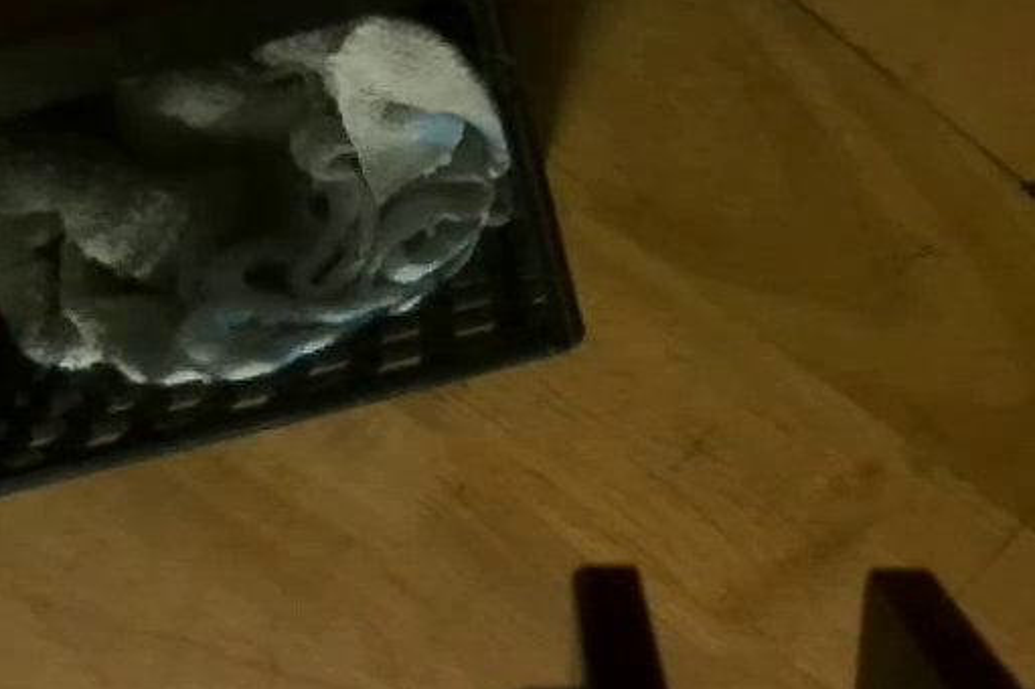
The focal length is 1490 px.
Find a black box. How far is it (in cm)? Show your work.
Pixel: (3, 426)
Edge pixels: (112, 25), (226, 435)
Span in the image = sqrt((226 - 112)^2 + (435 - 25)^2) = 426 px
Real span ≈ 9.5 cm
Distance = focal length * real span / span in the image = 1490 * 9.5 / 426 = 33.2 cm
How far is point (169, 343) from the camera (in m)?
0.336
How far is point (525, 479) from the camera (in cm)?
43.5
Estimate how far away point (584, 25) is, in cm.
38.3
